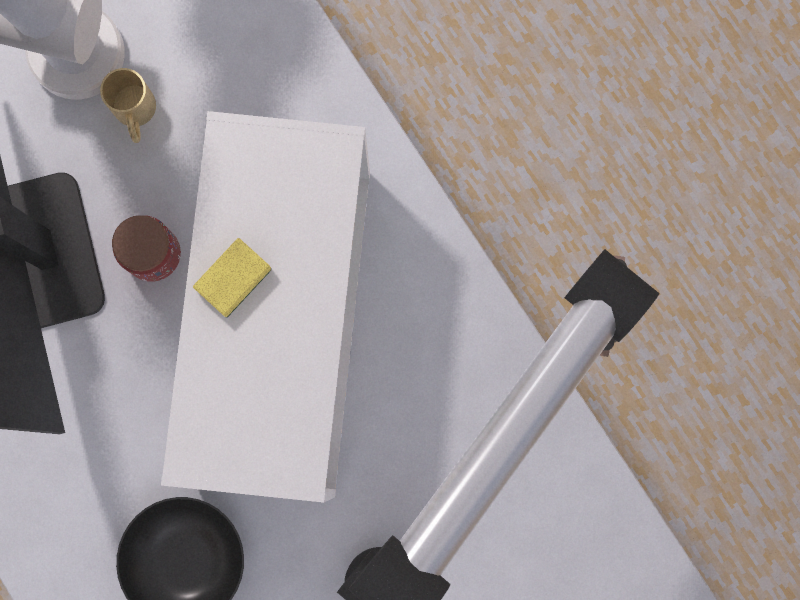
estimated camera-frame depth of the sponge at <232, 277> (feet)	5.4
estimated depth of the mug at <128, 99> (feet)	6.5
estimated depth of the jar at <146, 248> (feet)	6.1
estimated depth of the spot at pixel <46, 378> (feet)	6.0
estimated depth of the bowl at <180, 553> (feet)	6.3
